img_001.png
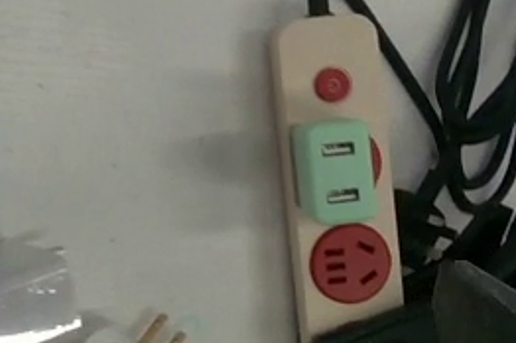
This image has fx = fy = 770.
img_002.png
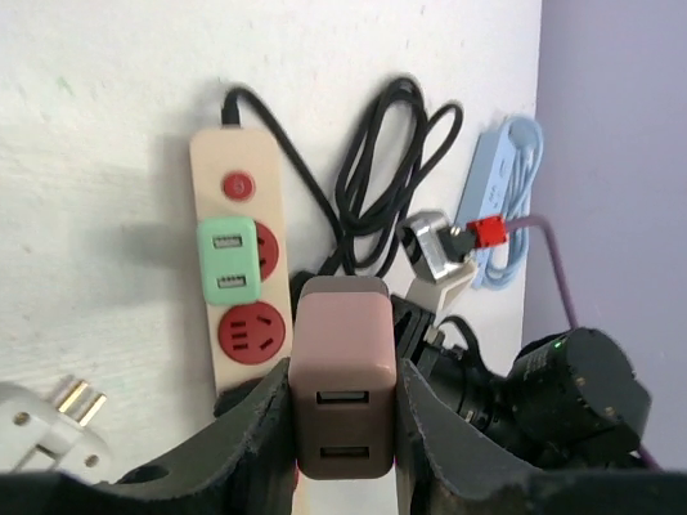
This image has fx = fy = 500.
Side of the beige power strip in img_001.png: right.
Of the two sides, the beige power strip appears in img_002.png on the left.
